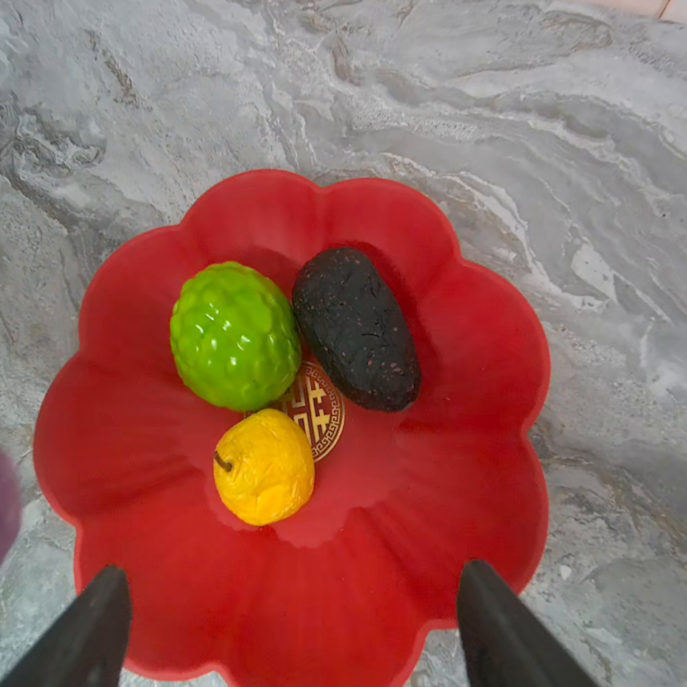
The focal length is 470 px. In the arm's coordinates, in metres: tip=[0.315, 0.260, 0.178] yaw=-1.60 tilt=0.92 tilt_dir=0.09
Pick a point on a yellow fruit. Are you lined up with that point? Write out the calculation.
Yellow fruit: at (263, 472)
Going straight down, the gripper lands at: (334, 571)
Gap right in the picture ≈ -0.028 m
Gap up in the picture ≈ 0.039 m
Picture right, in the arm's axes = (cos(yaw), sin(yaw)) = (cos(-1.60), sin(-1.60)) = (-0.029, -1.000)
Picture up, in the arm's axes = (-sin(yaw), cos(yaw)) = (1.000, -0.029)
Move = gap right × picture right + gap up × picture up = -0.028 × (-0.029, -1.000) + 0.039 × (1.000, -0.029) = (0.040, 0.027) m
Target = tip + move = (0.315, 0.260) + (0.040, 0.027) = (0.355, 0.287) m
Length of the move = √(0.040² + 0.027²) = 0.048 m
Lined up (within 0.02 m)? 0.048 ≥ 0.02, so no
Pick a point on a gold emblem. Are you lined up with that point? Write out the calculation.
Gold emblem: at (315, 405)
Going straight down, the gripper lands at: (334, 571)
Gap right in the picture ≈ -0.008 m
Gap up in the picture ≈ 0.082 m
Picture right, in the arm's axes = (cos(yaw), sin(yaw)) = (cos(-1.60), sin(-1.60)) = (-0.029, -1.000)
Picture up, in the arm's axes = (-sin(yaw), cos(yaw)) = (1.000, -0.029)
Move = gap right × picture right + gap up × picture up = -0.008 × (-0.029, -1.000) + 0.082 × (1.000, -0.029) = (0.082, 0.006) m
Target = tip + move = (0.315, 0.260) + (0.082, 0.006) = (0.397, 0.266) m
Length of the move = √(0.082² + 0.006²) = 0.082 m
Lined up (within 0.02 m)? 0.082 ≥ 0.02, so no
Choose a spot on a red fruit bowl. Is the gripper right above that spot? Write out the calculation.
Red fruit bowl: at (305, 604)
Going straight down, the gripper lands at: (334, 571)
Gap right in the picture ≈ -0.015 m
Gap up in the picture ≈ -0.012 m
Picture right, in the arm's axes = (cos(yaw), sin(yaw)) = (cos(-1.60), sin(-1.60)) = (-0.029, -1.000)
Picture up, in the arm's axes = (-sin(yaw), cos(yaw)) = (1.000, -0.029)
Move = gap right × picture right + gap up × picture up = -0.015 × (-0.029, -1.000) + (-0.012) × (1.000, -0.029) = (-0.012, 0.015) m
Target = tip + move = (0.315, 0.260) + (-0.012, 0.015) = (0.303, 0.275) m
Length of the move = √((-0.012)² + 0.015²) = 0.019 m
Lined up (within 0.02 m)? 0.019 < 0.02, so yes
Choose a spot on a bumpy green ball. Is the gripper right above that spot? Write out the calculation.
Bumpy green ball: at (231, 324)
Going straight down, the gripper lands at: (334, 571)
Gap right in the picture ≈ -0.041 m
Gap up in the picture ≈ 0.102 m
Picture right, in the arm's axes = (cos(yaw), sin(yaw)) = (cos(-1.60), sin(-1.60)) = (-0.029, -1.000)
Picture up, in the arm's axes = (-sin(yaw), cos(yaw)) = (1.000, -0.029)
Move = gap right × picture right + gap up × picture up = -0.041 × (-0.029, -1.000) + 0.102 × (1.000, -0.029) = (0.103, 0.038) m
Target = tip + move = (0.315, 0.260) + (0.103, 0.038) = (0.418, 0.298) m
Length of the move = √(0.103² + 0.038²) = 0.110 m
Lined up (within 0.02 m)? 0.110 ≥ 0.02, so no
